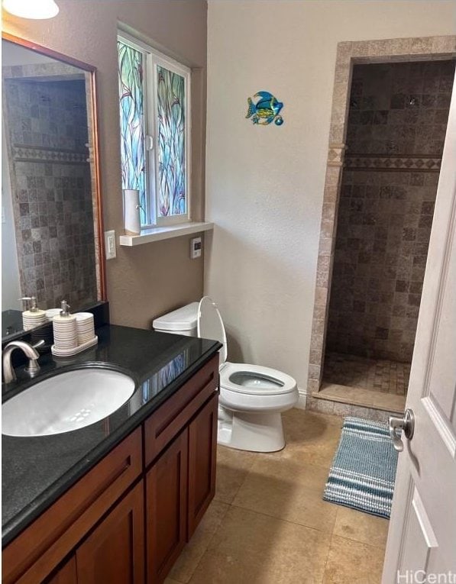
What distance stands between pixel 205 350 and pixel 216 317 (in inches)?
41.1

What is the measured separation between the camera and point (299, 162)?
109 inches

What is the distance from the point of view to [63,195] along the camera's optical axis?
5.79ft

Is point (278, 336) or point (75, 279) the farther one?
point (278, 336)

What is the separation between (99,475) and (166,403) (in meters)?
0.37

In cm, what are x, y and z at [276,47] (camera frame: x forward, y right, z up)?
(269, 29, 147)

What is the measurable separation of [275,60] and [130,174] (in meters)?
1.17

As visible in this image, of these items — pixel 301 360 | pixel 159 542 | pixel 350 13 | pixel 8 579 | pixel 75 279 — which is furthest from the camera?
pixel 301 360

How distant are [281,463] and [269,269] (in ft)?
3.99

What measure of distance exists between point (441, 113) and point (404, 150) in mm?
356

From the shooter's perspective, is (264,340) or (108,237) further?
(264,340)

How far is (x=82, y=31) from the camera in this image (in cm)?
175

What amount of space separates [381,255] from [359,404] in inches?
54.2

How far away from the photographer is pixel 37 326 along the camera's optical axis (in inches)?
64.5

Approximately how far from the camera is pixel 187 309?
9.05 feet

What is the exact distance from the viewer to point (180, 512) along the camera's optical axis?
5.56 ft

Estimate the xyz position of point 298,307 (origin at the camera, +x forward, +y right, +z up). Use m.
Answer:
(2.98, 0.47, -0.10)

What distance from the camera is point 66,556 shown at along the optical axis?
105cm

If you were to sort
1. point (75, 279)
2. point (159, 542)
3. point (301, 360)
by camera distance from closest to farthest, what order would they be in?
point (159, 542)
point (75, 279)
point (301, 360)

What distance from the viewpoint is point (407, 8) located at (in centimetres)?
241

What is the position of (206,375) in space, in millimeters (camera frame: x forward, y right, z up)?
(1783, -85, -336)

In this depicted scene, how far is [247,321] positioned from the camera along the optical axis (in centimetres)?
315

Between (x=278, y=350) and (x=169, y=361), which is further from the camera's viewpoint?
(x=278, y=350)
